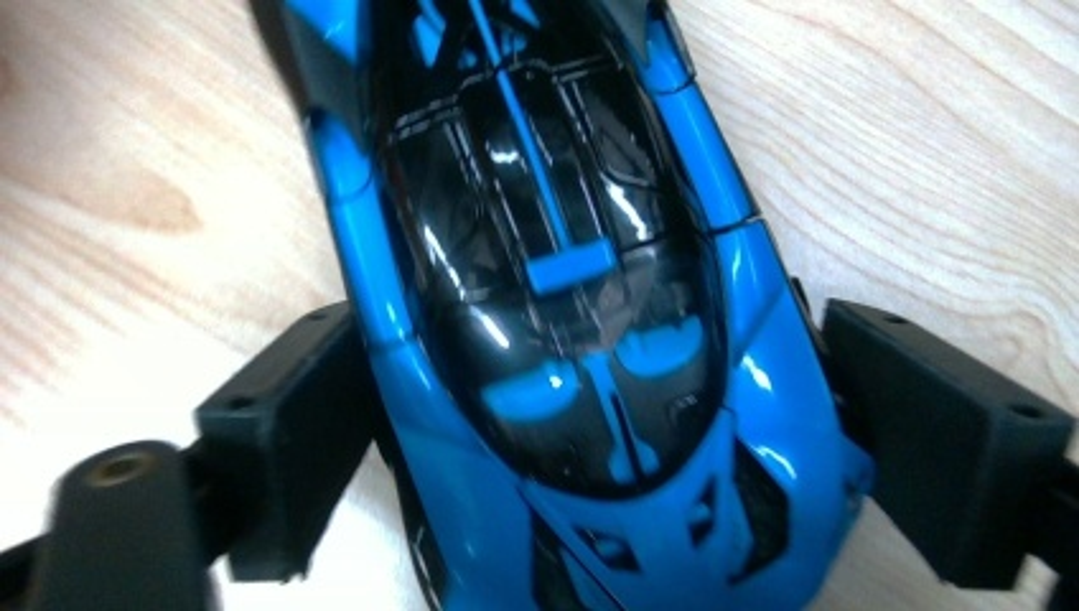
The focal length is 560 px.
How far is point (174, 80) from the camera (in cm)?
11.4
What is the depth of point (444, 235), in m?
0.07
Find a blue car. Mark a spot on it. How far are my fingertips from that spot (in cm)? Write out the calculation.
Where the fingertips would meet: pixel (582, 337), depth ~ 11.2 cm
Blue car: pixel (634, 474), depth ~ 6.8 cm
Ahead = object depth - fingertip depth = 6.8 - 11.2 = -4.4 cm
Right of the fingertips ~ 0.3 cm
Down from the fingertips ~ 1.4 cm
Straight-line distance = sqrt(ahead**2 + right**2 + down**2) = sqrt((-4.4)**2 + 0.3**2 + 1.4**2) = 4.6 cm
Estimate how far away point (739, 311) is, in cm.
7.2
